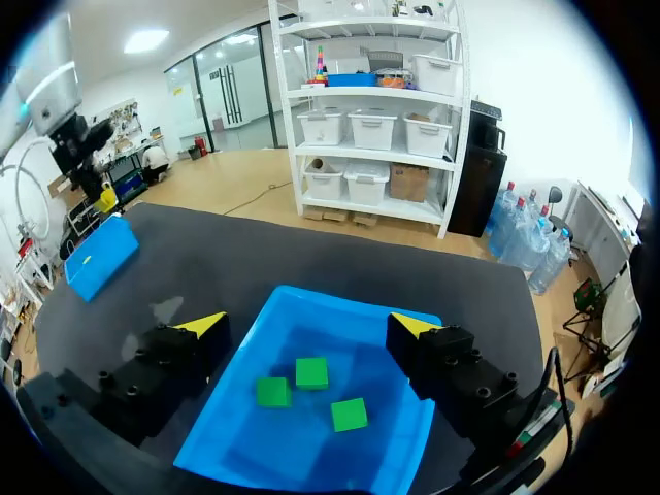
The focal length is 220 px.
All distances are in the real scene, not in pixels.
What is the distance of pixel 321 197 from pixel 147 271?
1.349m

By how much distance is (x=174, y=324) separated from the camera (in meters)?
0.262

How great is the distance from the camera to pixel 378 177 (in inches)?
52.34

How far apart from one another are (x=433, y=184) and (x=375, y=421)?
5.279 ft

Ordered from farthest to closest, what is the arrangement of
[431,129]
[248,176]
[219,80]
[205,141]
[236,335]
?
1. [205,141]
2. [219,80]
3. [248,176]
4. [431,129]
5. [236,335]

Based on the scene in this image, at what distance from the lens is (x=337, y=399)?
0.588ft

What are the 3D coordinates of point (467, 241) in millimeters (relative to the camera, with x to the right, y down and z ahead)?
(1073, 9, 1282)

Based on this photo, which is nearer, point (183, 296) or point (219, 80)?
point (183, 296)

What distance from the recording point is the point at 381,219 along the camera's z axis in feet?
5.135

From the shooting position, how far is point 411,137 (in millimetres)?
1085

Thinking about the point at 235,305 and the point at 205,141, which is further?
the point at 205,141

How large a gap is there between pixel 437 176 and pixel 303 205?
1058mm

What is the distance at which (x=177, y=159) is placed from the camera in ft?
12.057

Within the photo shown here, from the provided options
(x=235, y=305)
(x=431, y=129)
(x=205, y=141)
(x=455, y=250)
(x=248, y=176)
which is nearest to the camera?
(x=235, y=305)

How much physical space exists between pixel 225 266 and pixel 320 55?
1450 millimetres

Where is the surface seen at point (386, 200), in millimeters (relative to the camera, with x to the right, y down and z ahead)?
(496, -285, 1485)

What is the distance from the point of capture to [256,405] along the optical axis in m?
0.174

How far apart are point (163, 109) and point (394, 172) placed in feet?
14.459

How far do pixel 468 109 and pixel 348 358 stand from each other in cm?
130.8

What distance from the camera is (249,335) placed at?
0.585 feet

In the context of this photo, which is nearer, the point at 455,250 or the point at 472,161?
the point at 472,161

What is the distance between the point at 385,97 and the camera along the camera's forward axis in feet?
4.367

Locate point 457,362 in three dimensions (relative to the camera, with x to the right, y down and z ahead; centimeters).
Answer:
(5.1, 4.5, 5.8)
